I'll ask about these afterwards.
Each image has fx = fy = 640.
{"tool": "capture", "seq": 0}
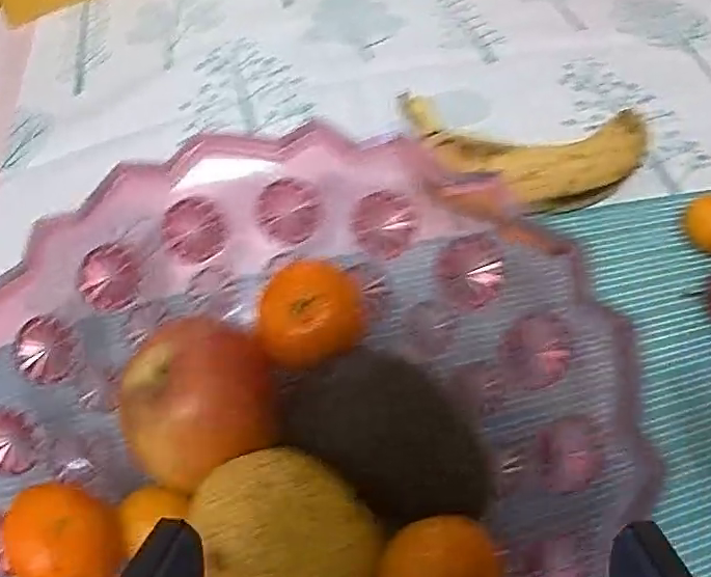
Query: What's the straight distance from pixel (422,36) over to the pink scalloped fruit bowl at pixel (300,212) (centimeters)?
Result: 21.0
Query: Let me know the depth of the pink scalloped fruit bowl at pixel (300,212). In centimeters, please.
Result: 28.4
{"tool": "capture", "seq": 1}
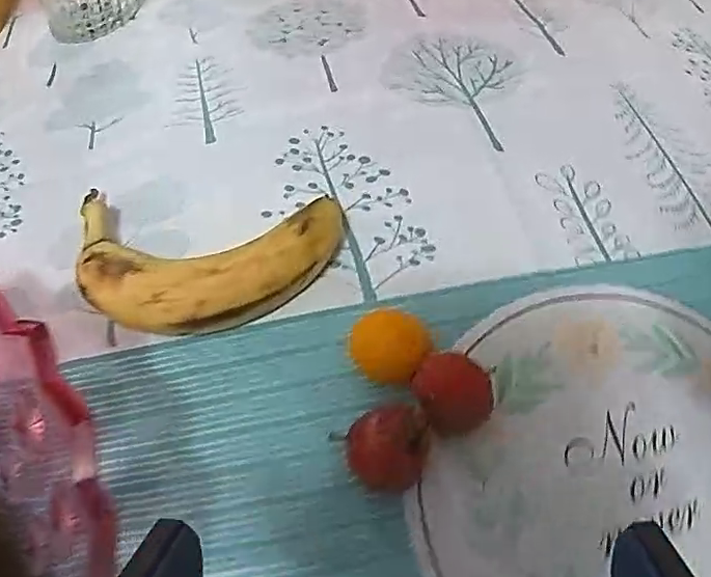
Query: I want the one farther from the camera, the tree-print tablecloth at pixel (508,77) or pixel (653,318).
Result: tree-print tablecloth at pixel (508,77)
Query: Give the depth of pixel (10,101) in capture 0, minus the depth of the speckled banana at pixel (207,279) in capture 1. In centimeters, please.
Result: 14.9
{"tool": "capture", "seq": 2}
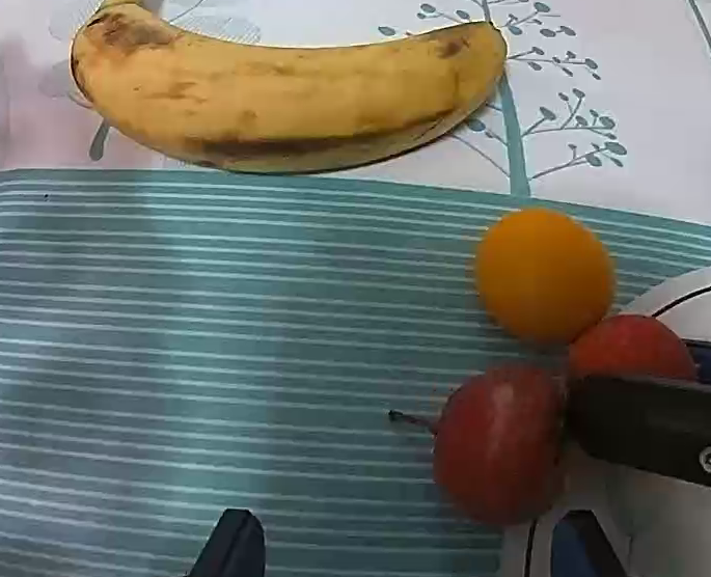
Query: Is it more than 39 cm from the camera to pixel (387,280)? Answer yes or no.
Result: No.
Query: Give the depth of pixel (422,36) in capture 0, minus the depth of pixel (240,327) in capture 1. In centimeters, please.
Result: 12.1
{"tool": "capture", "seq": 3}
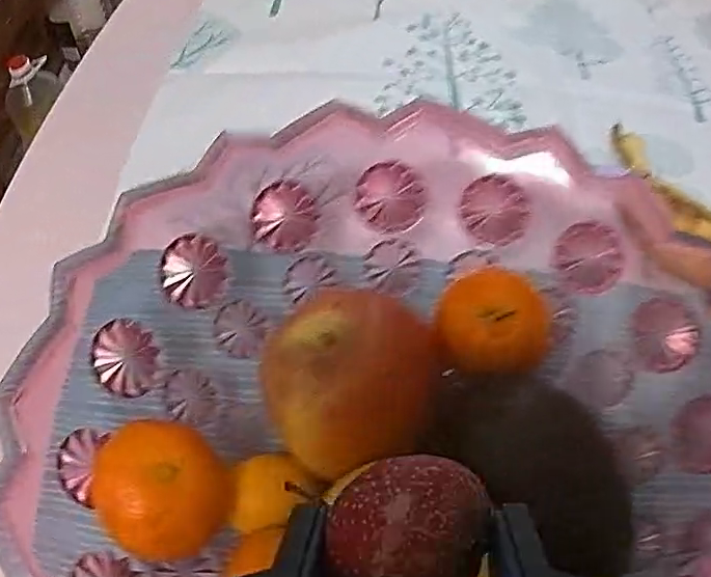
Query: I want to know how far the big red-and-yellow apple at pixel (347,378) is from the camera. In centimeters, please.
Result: 20.2
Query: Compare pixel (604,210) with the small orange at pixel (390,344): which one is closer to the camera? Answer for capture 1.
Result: small orange at pixel (390,344)
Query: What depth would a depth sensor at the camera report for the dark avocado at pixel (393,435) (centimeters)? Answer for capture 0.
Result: 21.3
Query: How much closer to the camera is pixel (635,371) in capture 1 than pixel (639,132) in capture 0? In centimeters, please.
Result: 4.4
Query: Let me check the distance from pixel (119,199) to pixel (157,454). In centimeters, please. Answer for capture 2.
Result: 7.5
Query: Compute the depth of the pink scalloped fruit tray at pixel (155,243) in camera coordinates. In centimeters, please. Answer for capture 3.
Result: 23.8
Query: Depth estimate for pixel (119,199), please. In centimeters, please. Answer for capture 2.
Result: 17.6
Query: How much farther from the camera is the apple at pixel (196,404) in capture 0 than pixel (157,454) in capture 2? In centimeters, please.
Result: 7.5
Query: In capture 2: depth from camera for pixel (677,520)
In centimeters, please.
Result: 14.4
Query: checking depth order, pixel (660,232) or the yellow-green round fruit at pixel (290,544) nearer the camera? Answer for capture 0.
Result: yellow-green round fruit at pixel (290,544)
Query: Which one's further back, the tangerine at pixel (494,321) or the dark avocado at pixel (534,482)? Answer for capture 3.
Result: tangerine
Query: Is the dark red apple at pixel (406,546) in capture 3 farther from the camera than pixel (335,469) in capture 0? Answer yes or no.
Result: No.
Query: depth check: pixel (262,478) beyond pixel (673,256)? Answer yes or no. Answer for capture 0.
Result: No.
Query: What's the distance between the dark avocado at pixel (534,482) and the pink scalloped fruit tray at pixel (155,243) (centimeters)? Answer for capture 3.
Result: 16.2
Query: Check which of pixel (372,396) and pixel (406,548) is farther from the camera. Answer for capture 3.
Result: pixel (372,396)
